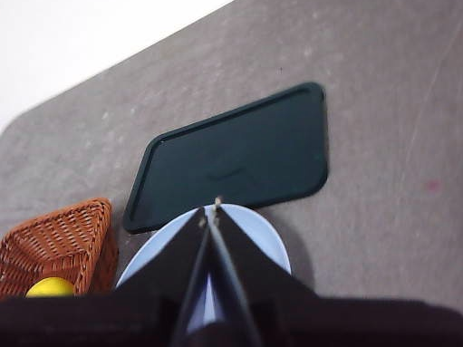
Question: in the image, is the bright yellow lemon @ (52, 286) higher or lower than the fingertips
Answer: lower

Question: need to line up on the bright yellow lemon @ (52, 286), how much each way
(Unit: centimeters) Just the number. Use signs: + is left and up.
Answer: [+17, -24]

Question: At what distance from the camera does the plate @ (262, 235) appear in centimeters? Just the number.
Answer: 37

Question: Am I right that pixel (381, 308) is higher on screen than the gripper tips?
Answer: no

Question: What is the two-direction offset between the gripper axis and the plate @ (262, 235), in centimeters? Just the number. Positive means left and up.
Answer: [-5, -14]

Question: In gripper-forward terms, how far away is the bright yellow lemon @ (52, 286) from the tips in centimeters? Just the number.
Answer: 25

